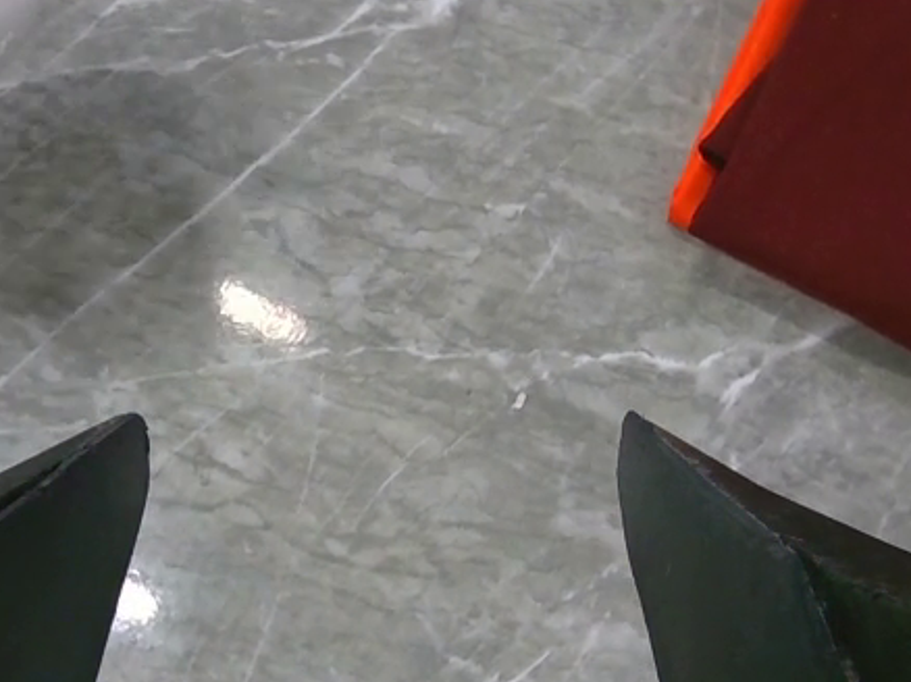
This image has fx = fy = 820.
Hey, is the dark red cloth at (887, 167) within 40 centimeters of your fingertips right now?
yes

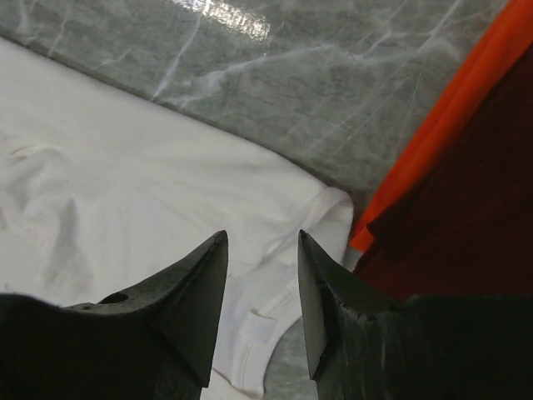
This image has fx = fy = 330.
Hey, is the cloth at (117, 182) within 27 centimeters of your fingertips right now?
yes

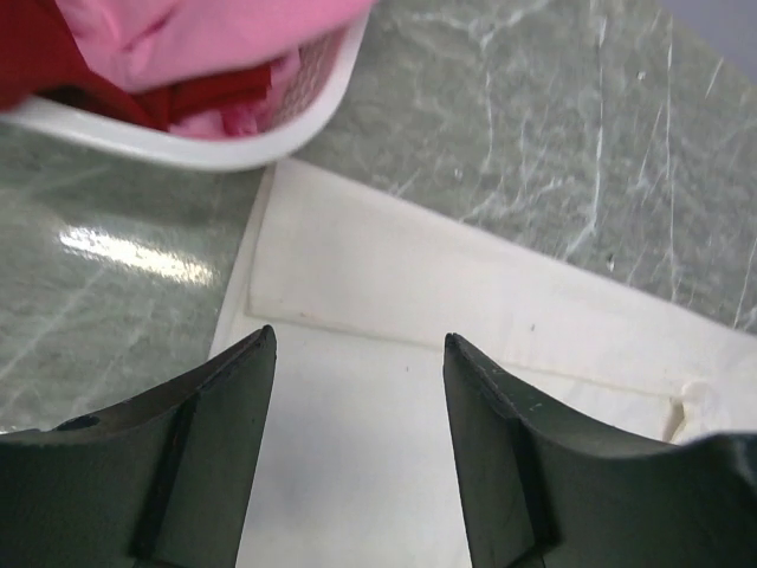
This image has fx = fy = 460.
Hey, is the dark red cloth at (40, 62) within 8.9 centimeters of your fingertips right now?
no

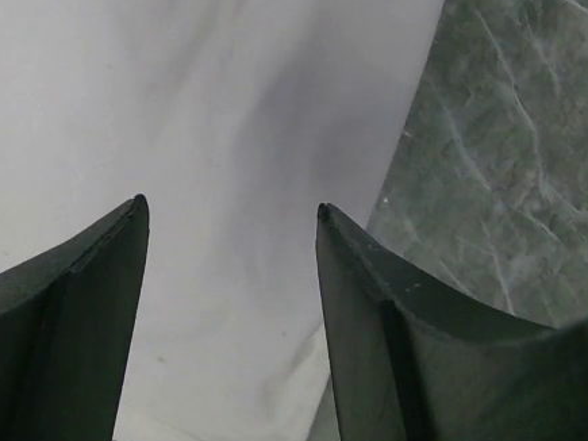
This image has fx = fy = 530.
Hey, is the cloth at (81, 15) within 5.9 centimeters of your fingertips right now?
no

